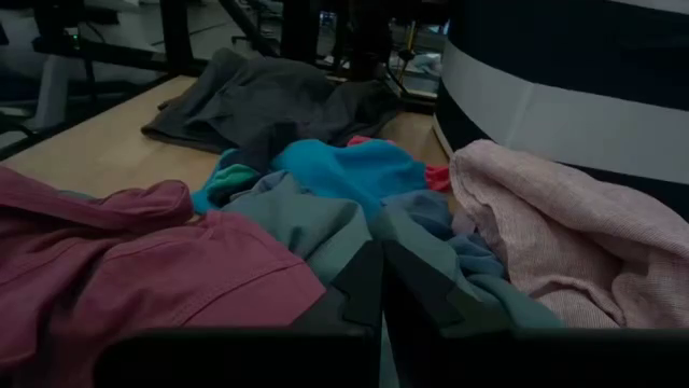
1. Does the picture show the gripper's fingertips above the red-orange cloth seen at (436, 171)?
no
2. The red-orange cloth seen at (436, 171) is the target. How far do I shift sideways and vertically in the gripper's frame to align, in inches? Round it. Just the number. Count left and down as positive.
[-4, 3]
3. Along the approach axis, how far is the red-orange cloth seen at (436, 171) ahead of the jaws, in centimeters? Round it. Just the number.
34
